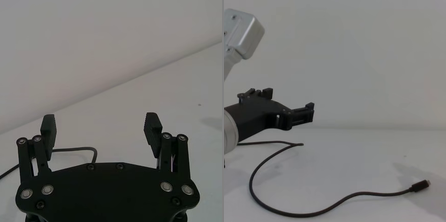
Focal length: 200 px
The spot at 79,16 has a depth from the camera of 40.0 centimetres.
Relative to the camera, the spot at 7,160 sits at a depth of 37.0 centimetres.
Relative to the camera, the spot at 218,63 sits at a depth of 52.5 centimetres.
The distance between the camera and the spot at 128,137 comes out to 37.8 centimetres.
